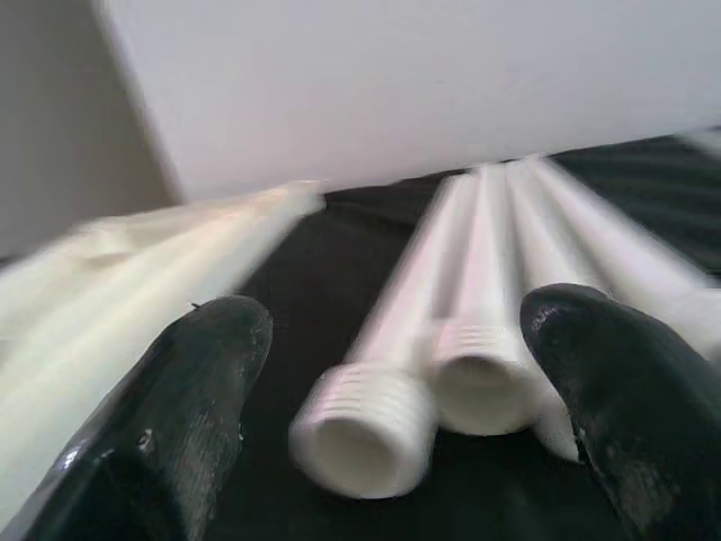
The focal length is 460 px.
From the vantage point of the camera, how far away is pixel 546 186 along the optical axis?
1.479ft

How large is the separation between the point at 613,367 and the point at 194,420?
0.215 ft

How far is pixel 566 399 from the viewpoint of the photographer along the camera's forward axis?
8.6 cm

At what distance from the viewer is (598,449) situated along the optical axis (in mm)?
73

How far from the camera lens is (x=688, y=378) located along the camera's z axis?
0.062m

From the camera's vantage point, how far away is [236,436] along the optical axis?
8.3 centimetres

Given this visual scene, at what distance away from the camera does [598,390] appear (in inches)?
2.91

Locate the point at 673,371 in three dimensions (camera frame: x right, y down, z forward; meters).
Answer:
(0.044, 0.015, 0.064)

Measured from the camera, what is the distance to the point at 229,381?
3.03 inches

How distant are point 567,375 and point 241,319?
0.203 ft

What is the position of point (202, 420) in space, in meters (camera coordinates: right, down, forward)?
(-0.024, 0.024, 0.068)

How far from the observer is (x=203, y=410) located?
0.069 metres

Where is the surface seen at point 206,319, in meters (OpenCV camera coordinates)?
(-0.028, 0.010, 0.081)

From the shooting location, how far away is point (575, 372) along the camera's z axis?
8.1cm
